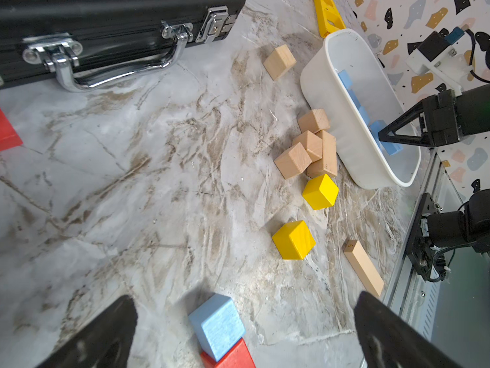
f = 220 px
Question: Locate a blue cube with one point.
Answer: column 216, row 321

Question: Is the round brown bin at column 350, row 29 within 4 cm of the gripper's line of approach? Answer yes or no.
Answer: no round brown bin in this image

